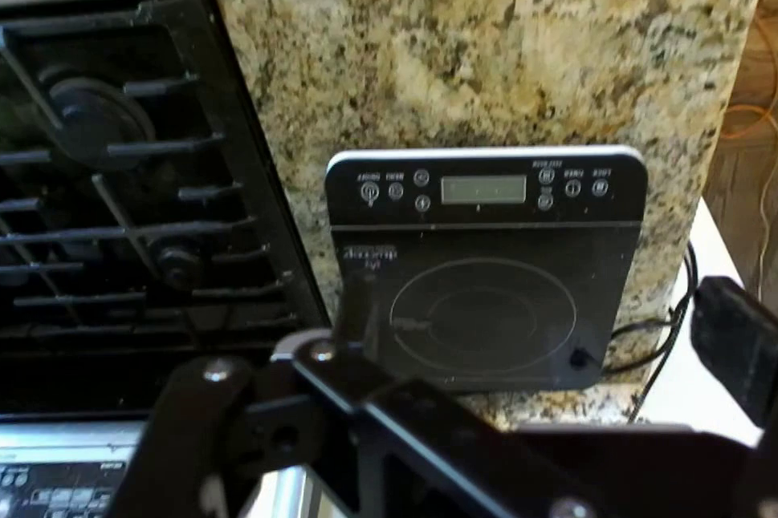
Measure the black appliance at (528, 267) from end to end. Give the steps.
Physical size: about 28.4 cm
Endpoints: (343, 271), (629, 266)
Size in pixels = sqrt((629 - 343)^2 + (271 - 266)^2) = 286 px
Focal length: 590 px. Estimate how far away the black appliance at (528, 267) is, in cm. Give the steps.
Distance from the camera = focal length * physical size / size in pixels = 590 * 28.4 / 286 = 58.6 cm
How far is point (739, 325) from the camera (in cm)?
13.7
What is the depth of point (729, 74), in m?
0.510
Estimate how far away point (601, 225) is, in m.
0.543
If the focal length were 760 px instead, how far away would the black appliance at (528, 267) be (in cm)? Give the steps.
Distance from the camera = focal length * physical size / size in pixels = 760 * 28.4 / 286 = 75.5 cm
